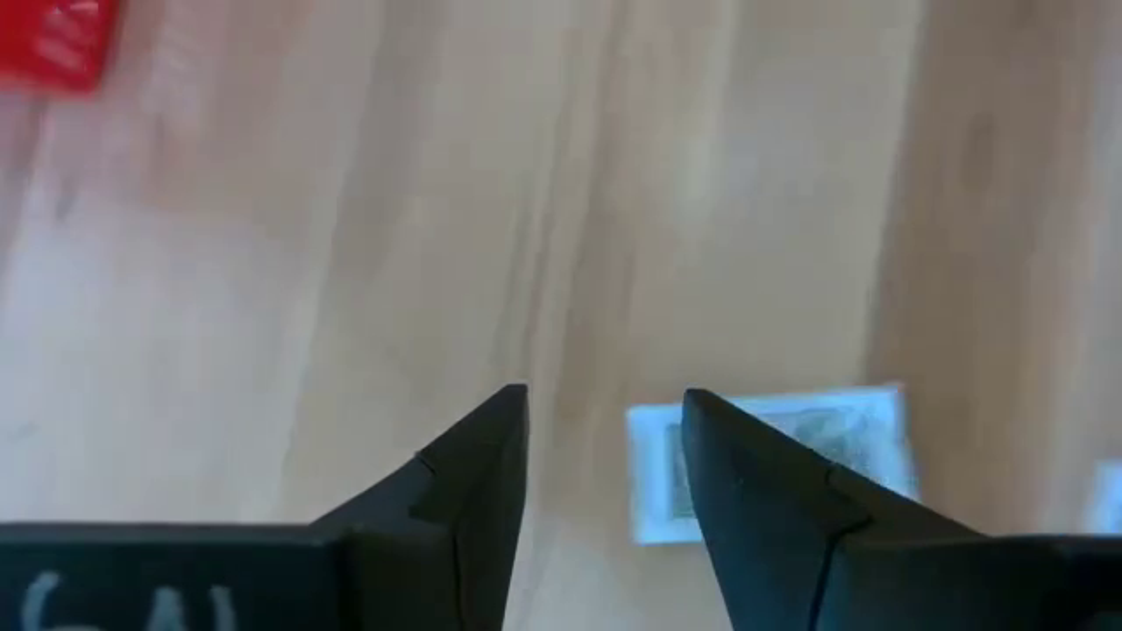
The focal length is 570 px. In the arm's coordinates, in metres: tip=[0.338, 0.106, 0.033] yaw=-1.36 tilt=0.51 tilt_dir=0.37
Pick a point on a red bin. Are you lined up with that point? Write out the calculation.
Red bin: pixel (56, 32)
Going straight down, the gripper lands at: (617, 419)
Gap right in the picture: about -0.134 m
Gap up in the picture: about 0.094 m
Picture right, in the arm's axes = (cos(yaw), sin(yaw)) = (cos(-1.36), sin(-1.36)) = (0.209, -0.978)
Picture up, in the arm's axes = (-sin(yaw), cos(yaw)) = (0.978, 0.209)
Move = gap right * picture right + gap up * picture up = -0.134 * (0.209, -0.978) + 0.094 * (0.978, 0.209) = (0.064, 0.151) m
New position = tip + move = (0.338, 0.106) + (0.064, 0.151) = (0.402, 0.257) m
Distance to move = sqrt(0.064^2 + 0.151^2) = 0.164 m
Lined up (within 0.02 m)? 0.164 >= 0.02, so no
